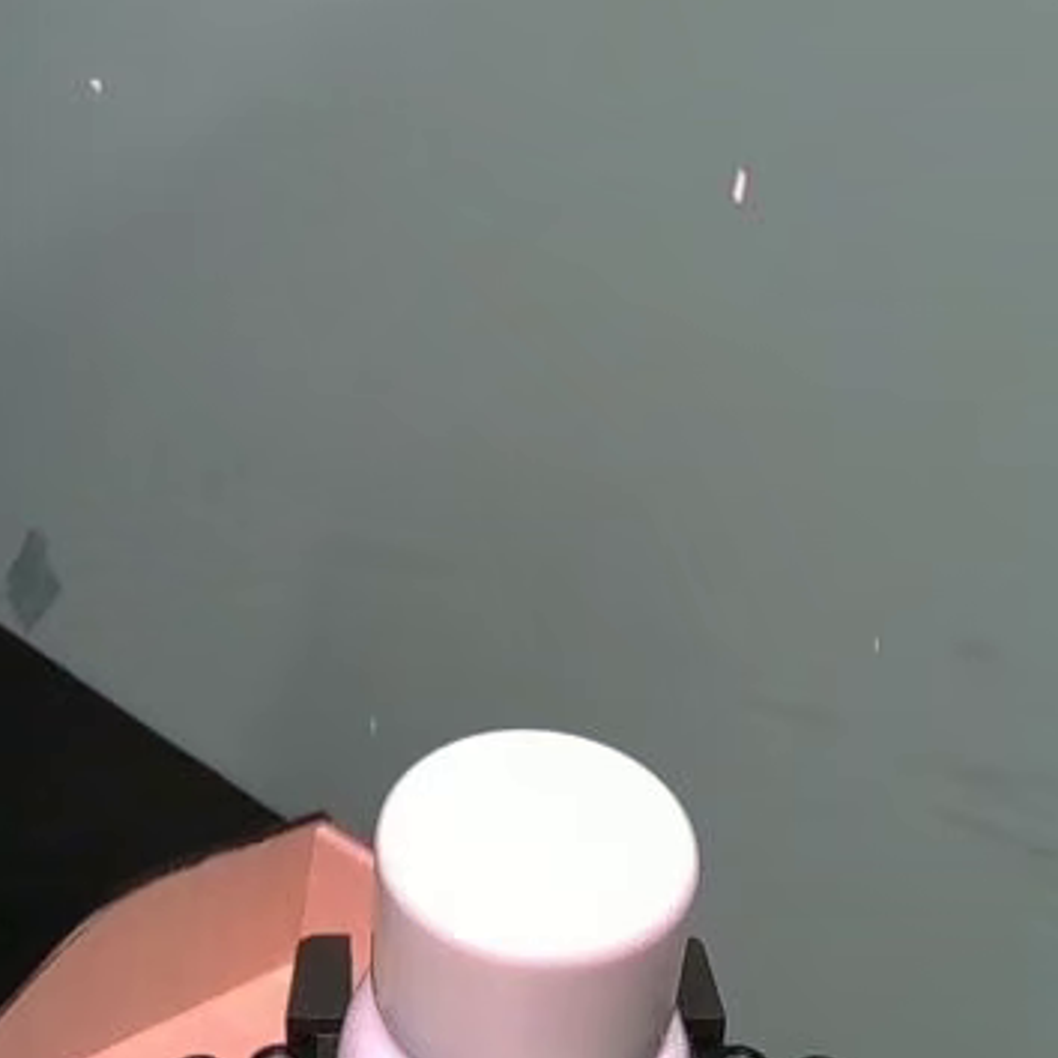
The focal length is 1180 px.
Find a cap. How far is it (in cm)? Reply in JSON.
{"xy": [536, 859], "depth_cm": 12.2}
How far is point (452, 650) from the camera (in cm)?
57.0
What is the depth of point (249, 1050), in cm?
36.2
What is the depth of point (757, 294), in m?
0.441
